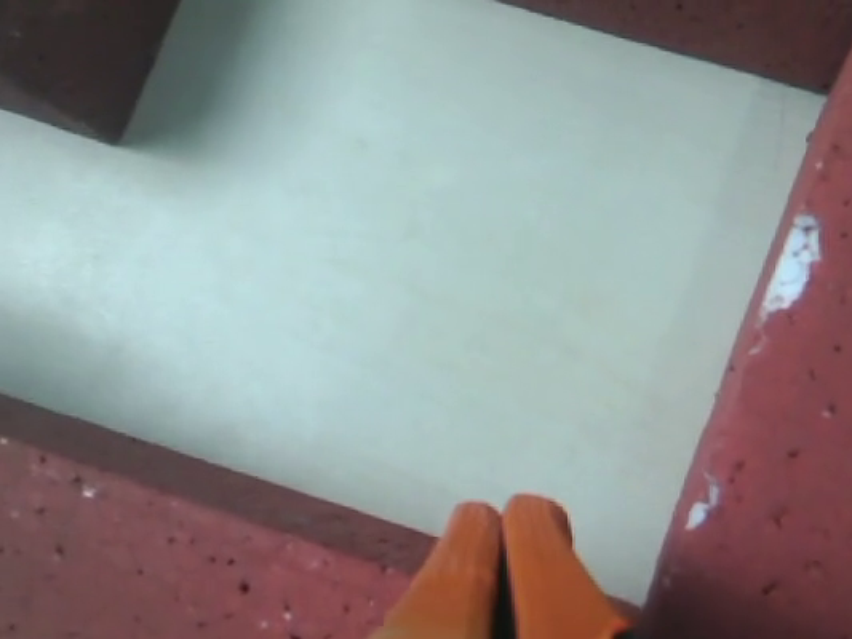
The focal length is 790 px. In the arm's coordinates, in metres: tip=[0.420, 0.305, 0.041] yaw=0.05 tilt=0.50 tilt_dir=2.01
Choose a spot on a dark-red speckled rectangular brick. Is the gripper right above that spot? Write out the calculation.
Dark-red speckled rectangular brick: pixel (840, 567)
Where the gripper would land: (553, 519)
Error right in the picture ≈ 0.050 m
Error up in the picture ≈ -0.001 m
Picture right, in the arm's axes = (cos(yaw), sin(yaw)) = (cos(0.05), sin(0.05)) = (0.999, 0.050)
Picture up, in the arm's axes = (-sin(yaw), cos(yaw)) = (-0.050, 0.999)
Move = error right × picture right + error up × picture up = 0.050 × (0.999, 0.050) + (-0.001) × (-0.050, 0.999) = (0.050, 0.002) m
New position = tip + move = (0.420, 0.305) + (0.050, 0.002) = (0.470, 0.307) m
Distance to move = √(0.050² + 0.002²) = 0.050 m
Lined up (within 0.02 m)? 0.050 ≥ 0.02, so no
